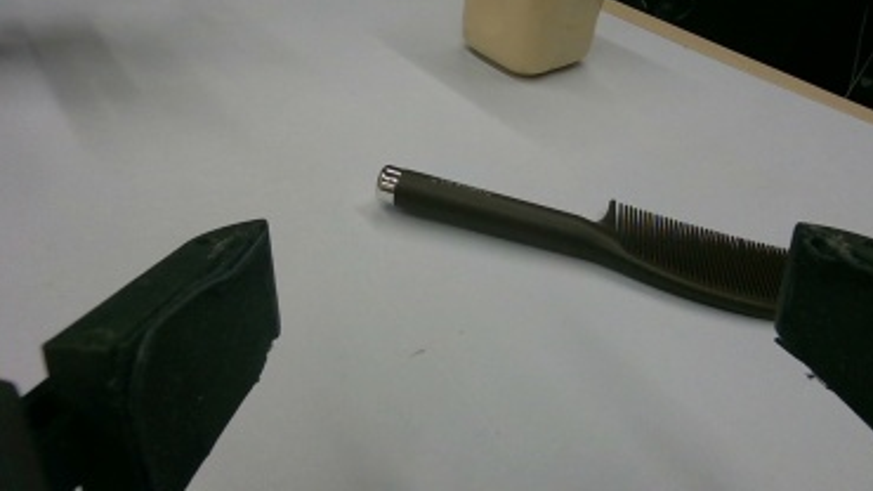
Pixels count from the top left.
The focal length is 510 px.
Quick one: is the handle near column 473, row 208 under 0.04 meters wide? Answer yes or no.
Yes.

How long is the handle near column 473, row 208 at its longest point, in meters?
0.113

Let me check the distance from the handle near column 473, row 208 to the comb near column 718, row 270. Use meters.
0.115

